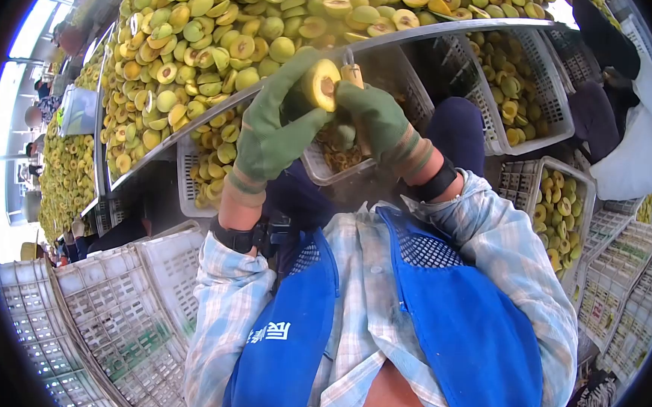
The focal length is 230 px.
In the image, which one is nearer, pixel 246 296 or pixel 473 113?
pixel 246 296

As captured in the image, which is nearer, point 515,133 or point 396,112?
point 396,112

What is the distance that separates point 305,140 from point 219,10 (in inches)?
16.80

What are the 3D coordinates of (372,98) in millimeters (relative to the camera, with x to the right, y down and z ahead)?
(50, -115, 231)

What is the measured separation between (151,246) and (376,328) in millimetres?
578

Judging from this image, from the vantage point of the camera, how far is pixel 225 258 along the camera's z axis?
0.269 m

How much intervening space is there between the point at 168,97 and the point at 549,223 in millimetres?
1167

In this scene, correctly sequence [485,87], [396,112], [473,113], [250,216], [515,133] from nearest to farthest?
[396,112] → [250,216] → [473,113] → [485,87] → [515,133]

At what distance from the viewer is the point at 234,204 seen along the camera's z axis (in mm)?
252

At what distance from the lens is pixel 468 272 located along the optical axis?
20.3 cm

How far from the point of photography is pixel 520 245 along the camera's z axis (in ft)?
0.636

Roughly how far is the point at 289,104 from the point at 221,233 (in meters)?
0.181

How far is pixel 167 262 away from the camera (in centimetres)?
49.9

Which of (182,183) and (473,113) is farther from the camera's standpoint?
(182,183)

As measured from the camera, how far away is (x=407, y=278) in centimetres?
19.1

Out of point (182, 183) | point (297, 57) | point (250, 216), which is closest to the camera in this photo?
point (297, 57)

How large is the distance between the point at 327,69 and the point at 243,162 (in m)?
0.137

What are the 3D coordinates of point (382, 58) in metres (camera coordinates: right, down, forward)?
(0.173, -0.455, 0.607)

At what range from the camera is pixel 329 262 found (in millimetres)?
240

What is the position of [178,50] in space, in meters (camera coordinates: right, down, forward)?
(-0.374, -0.366, 0.388)

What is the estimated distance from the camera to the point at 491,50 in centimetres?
49.3

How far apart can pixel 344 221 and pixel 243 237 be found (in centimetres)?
13.5

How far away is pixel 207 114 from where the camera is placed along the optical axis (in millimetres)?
451
